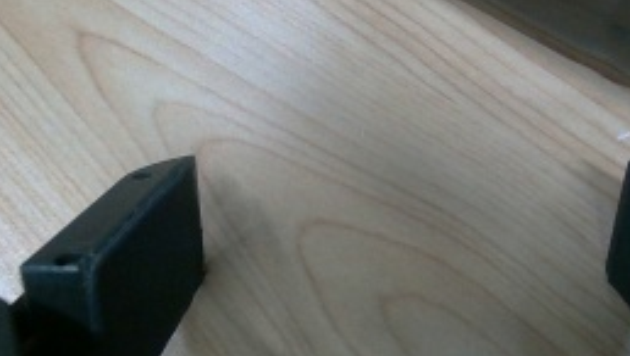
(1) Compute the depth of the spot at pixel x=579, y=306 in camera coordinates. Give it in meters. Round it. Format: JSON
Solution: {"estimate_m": 0.10}
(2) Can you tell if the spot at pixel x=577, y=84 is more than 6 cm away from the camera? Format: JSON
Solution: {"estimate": true}
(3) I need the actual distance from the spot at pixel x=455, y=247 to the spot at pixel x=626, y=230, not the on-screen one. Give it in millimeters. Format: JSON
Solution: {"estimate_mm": 31}
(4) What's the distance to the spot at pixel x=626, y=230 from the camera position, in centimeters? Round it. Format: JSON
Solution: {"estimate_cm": 8}
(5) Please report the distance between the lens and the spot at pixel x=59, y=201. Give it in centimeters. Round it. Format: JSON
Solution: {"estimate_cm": 11}
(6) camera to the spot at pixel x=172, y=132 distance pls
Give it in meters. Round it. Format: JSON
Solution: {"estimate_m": 0.12}
